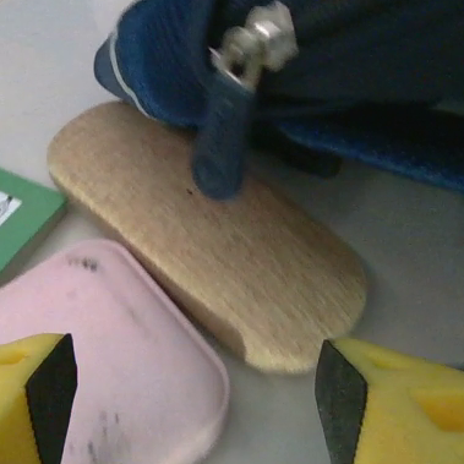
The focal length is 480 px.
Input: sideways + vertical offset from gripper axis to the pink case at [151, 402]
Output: Left: 1.3 centimeters and down: 5.5 centimeters
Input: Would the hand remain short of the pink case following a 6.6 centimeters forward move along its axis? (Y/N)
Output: N
